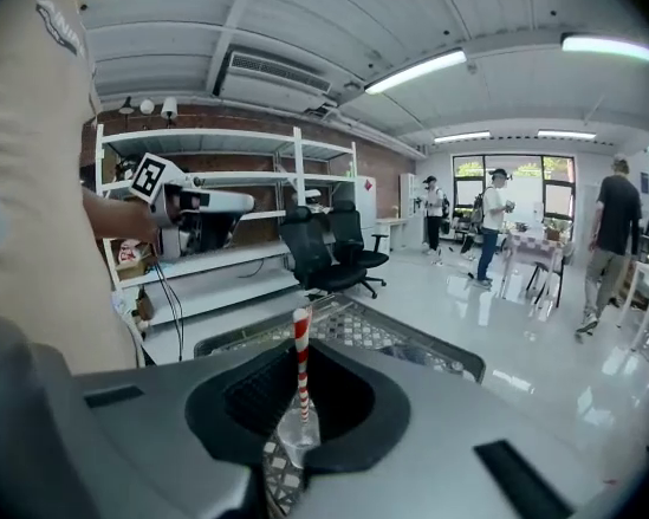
Q1. nearer the camera? pixel [395, 244] or pixel [277, 304]
A1. pixel [277, 304]

Q2. Estimate how far from the lens pixel [163, 246] is. I need it in m. Digits only.
A2. 0.21

Q3. Is pixel [200, 136] farther from the camera than pixel [342, 142], or is it the other way around?
A3. pixel [342, 142]

Q4. need distance pixel [395, 244] to pixel [369, 179]
I need it in m. Digits only.
A4. 1.85

Q5. Looking at this photo, would you say pixel [350, 219] is nearer to the camera than pixel [369, 179]? Answer yes or no.
A5. Yes

Q6. How far is pixel [277, 304] away from pixel [200, 136] in m? Digits only.
A6. 1.99

